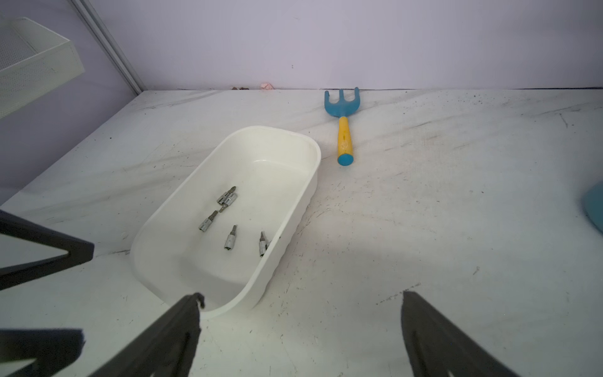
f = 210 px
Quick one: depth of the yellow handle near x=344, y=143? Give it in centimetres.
35.0
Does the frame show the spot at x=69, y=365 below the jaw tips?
yes
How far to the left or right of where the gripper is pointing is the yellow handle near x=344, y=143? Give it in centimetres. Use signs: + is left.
-7.4
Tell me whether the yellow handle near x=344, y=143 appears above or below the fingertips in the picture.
above
